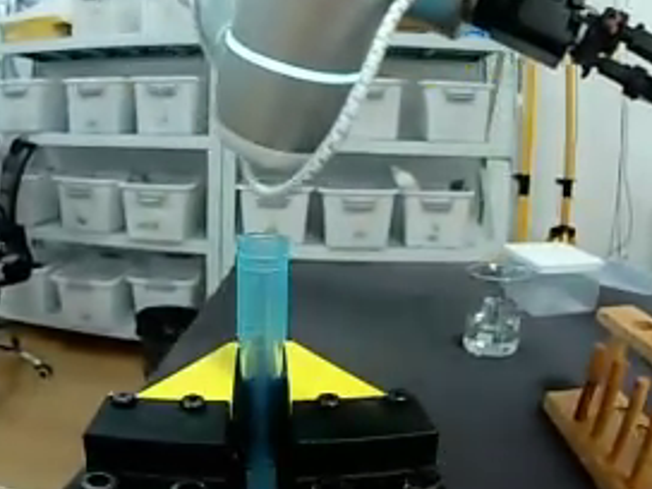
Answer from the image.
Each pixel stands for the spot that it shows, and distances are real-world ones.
The vector from the point at column 202, row 97 to the point at column 176, row 49 has a length of 0.32 meters.
The vector from the point at column 528, row 360 to the point at column 516, row 56 has a length of 1.65 meters.
The vector from the point at column 152, row 82 to the point at column 557, row 159 has a length of 1.96 meters.
Of the point at column 516, row 56 and the point at column 154, row 70, the camera is farther from the point at column 154, row 70.
From the look of it, the point at column 557, row 159 is 2.37 meters from the camera.
The distance from the camera to the point at column 528, row 360 comes out to 0.47 meters.
